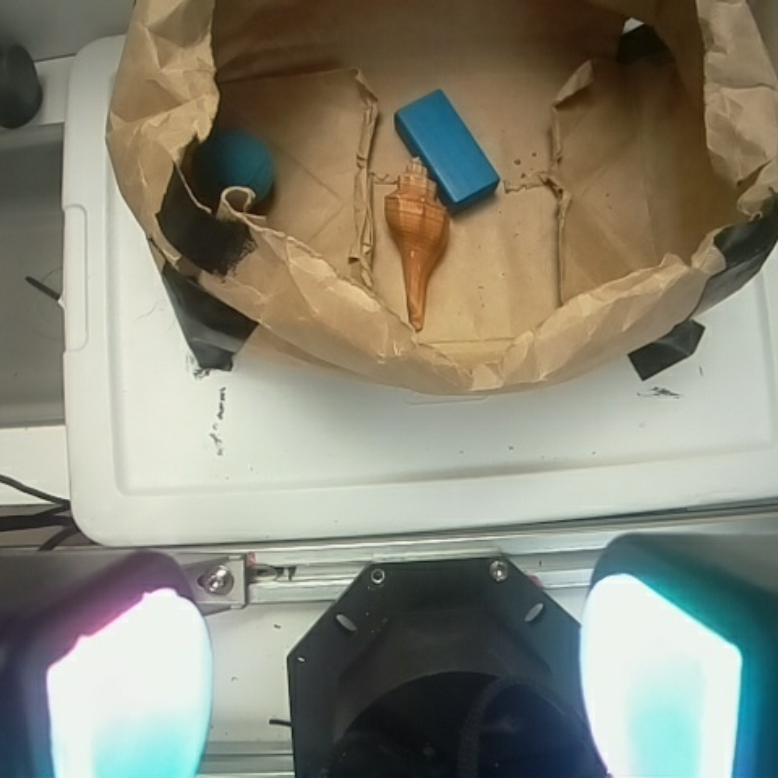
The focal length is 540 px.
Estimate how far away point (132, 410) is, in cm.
28.3
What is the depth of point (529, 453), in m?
0.28
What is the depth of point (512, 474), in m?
0.28
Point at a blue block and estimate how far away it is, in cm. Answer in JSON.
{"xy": [435, 133], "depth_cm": 27.8}
